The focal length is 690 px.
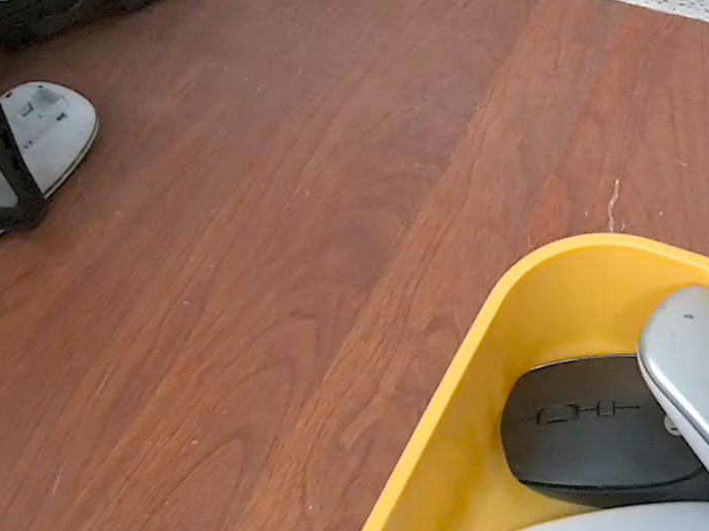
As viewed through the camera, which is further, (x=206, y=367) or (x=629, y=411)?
(x=206, y=367)

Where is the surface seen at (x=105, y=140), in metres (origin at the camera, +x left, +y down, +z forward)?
(0.132, -0.063, 0.439)

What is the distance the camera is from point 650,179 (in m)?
0.359

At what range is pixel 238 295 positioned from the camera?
0.355m

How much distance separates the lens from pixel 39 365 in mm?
349

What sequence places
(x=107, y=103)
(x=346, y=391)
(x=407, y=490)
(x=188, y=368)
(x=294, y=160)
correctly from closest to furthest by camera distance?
1. (x=407, y=490)
2. (x=346, y=391)
3. (x=188, y=368)
4. (x=294, y=160)
5. (x=107, y=103)

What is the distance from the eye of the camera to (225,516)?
28.7cm

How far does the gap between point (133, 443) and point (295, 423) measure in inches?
2.65

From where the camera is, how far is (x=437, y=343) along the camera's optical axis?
318mm

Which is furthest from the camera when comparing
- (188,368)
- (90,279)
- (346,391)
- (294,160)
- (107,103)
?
(107,103)

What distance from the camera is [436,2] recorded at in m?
0.484

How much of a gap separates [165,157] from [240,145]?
0.133 ft

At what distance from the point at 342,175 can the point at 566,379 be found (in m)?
0.180

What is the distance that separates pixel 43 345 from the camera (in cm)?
35.6

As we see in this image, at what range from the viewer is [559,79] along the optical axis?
1.379 ft

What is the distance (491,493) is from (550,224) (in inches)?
5.70

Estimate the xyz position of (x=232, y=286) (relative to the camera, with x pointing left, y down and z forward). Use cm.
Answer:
(5.5, 1.1, 35.9)

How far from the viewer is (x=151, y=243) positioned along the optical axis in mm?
384

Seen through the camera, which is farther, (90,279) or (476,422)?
(90,279)

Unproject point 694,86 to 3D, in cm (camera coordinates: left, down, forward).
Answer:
(-21.0, -10.4, 39.9)

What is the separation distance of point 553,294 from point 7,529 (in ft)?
0.763

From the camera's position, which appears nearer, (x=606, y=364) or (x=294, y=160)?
(x=606, y=364)

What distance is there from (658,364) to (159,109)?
0.335m
